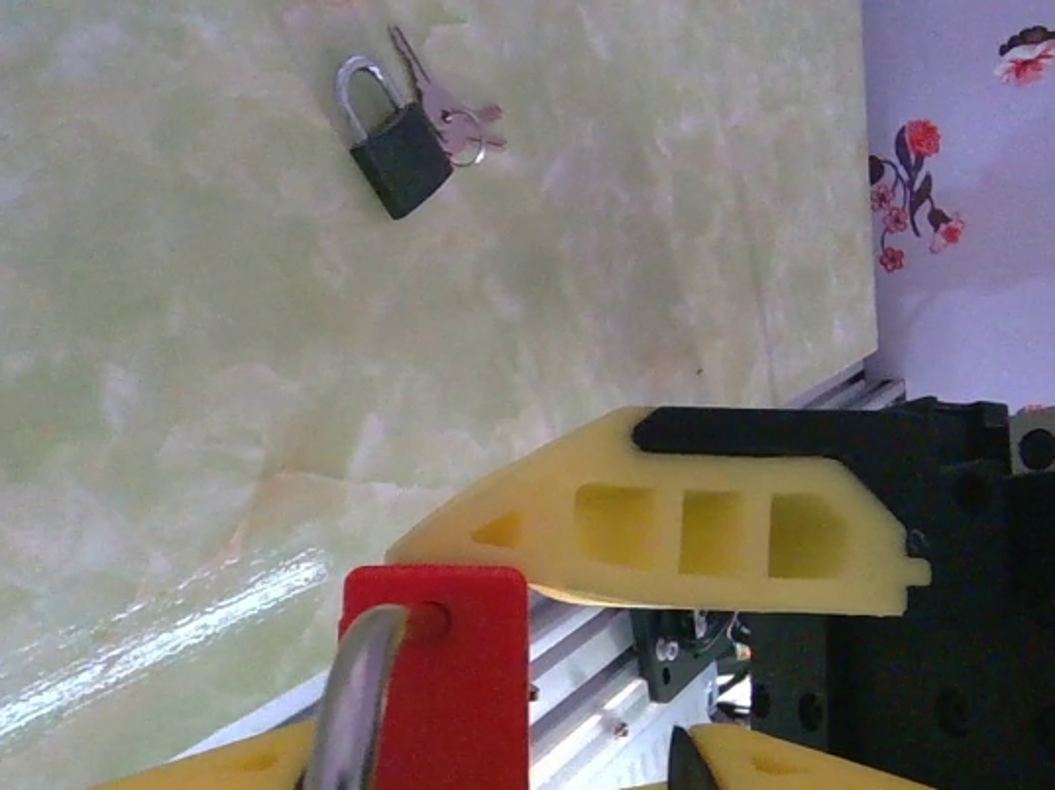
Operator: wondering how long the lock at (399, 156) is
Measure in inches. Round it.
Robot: roughly 2 in
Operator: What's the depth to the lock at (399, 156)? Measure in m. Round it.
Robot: roughly 0.27 m
